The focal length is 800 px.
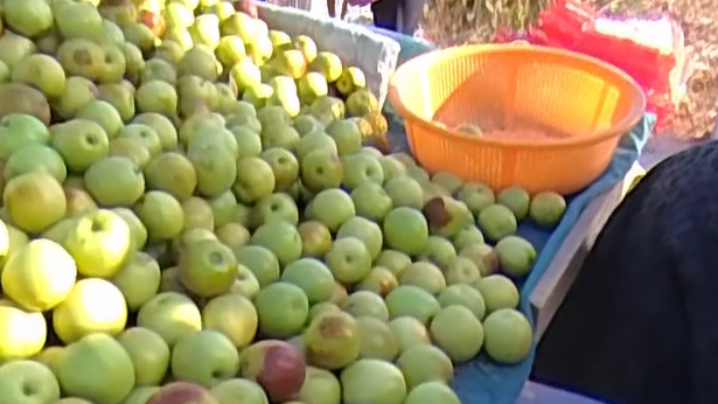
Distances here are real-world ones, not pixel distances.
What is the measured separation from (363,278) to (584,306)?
0.266 meters

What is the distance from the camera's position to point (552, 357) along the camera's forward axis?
2.522 feet

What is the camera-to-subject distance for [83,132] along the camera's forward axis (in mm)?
540

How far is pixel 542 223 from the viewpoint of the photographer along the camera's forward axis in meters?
0.780

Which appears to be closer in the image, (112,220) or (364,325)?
(112,220)

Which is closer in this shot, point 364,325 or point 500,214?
point 364,325

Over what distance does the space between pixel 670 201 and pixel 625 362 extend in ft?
0.545

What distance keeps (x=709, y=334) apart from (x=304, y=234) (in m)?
0.327

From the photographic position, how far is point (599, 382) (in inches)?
28.37

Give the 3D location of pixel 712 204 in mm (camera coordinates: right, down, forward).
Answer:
(263, 2, 598)

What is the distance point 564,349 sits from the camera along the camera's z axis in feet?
2.525

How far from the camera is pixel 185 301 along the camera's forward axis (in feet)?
1.580

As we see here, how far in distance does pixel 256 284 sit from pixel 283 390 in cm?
10.1

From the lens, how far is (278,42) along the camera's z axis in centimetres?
103.1

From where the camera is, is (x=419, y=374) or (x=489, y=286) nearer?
(x=419, y=374)

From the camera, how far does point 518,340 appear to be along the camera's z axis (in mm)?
569

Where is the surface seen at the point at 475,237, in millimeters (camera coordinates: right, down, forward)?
(101, 31, 694)

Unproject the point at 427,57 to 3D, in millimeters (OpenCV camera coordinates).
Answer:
(80, -166, 931)

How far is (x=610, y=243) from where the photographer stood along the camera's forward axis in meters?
0.748

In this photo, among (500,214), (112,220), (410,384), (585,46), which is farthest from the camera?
(585,46)

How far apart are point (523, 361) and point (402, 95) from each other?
16.26 inches

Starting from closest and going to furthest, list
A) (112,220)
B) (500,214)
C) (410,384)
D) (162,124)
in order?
1. (112,220)
2. (410,384)
3. (162,124)
4. (500,214)

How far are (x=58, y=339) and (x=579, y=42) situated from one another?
2.356 meters
